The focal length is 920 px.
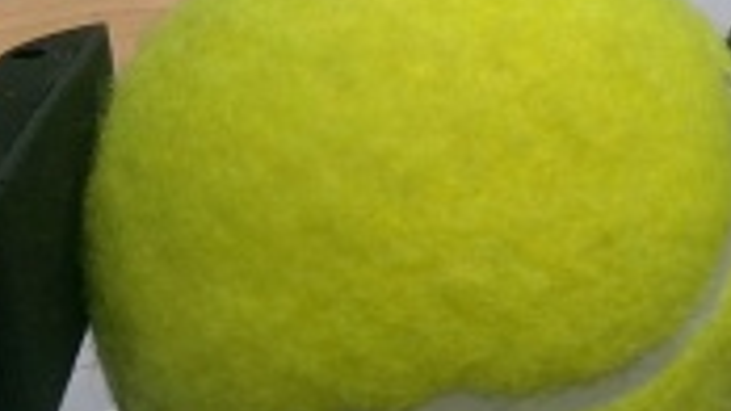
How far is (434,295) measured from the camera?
0.07 metres

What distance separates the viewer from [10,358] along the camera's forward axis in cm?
8.1

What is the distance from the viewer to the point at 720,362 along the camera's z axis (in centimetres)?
8.1

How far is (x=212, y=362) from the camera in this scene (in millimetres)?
80

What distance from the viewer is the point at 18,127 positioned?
0.09m

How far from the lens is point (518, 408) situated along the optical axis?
0.245ft

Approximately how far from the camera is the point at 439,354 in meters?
0.07

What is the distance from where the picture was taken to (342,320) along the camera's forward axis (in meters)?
0.07

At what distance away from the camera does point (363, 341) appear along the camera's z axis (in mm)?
74
